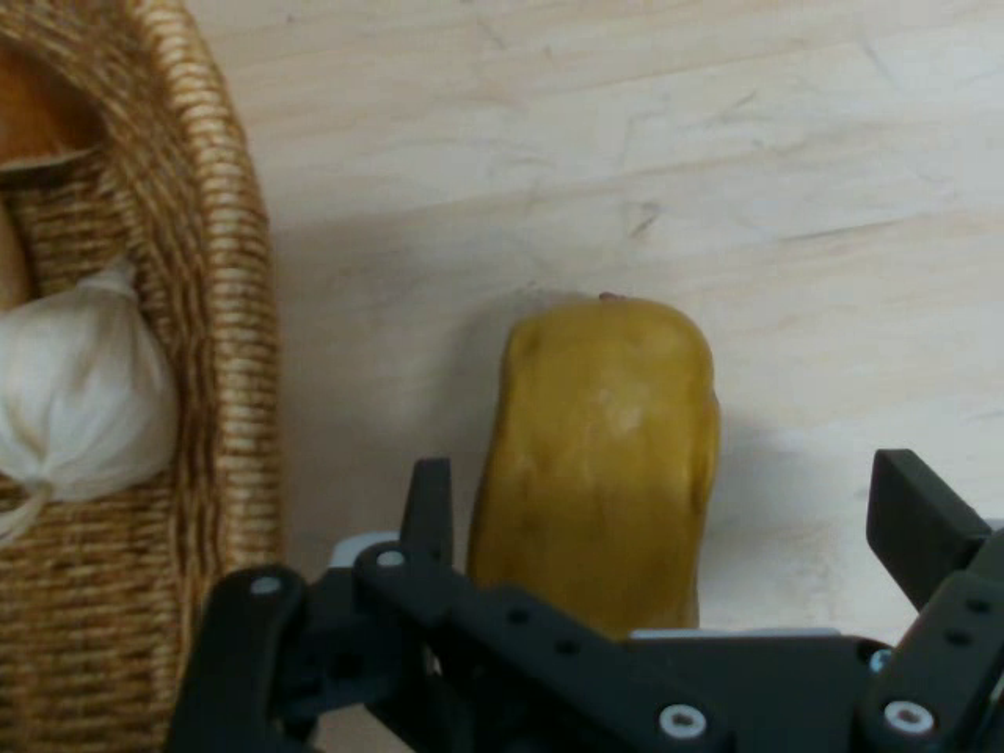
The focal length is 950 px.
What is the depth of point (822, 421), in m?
0.241
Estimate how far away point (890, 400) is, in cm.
24.1
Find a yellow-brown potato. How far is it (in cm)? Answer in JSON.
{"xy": [604, 455], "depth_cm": 20.2}
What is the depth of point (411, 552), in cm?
13.8
